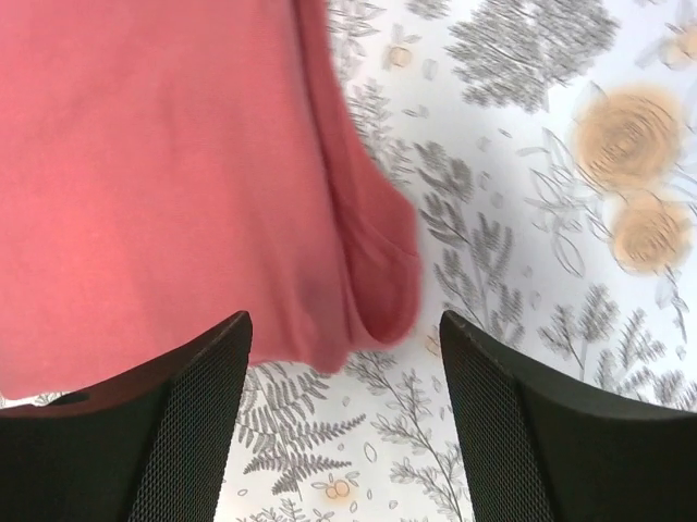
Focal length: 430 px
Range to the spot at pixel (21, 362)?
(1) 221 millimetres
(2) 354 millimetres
1
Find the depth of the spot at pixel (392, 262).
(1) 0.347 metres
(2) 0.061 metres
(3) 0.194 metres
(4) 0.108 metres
3
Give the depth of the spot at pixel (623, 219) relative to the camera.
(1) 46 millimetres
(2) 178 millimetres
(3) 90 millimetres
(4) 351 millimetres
2
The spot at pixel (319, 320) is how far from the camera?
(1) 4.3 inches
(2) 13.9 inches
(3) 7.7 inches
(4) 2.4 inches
3
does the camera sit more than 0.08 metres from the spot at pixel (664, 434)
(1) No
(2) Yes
1
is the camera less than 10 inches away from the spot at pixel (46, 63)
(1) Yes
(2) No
1
